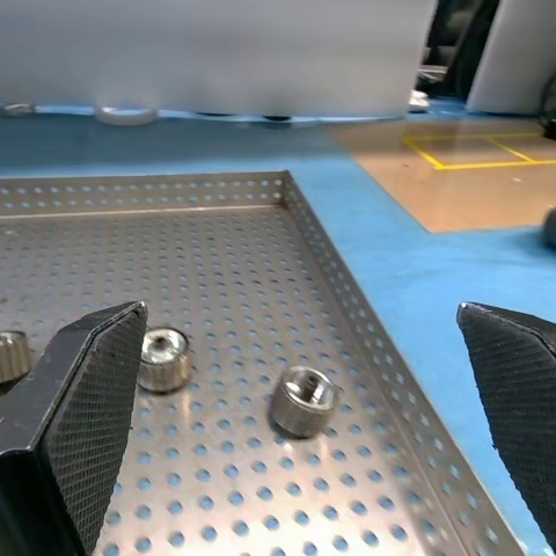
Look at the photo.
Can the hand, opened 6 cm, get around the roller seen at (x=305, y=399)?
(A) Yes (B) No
A
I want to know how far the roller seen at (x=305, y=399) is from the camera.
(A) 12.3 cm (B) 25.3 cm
B
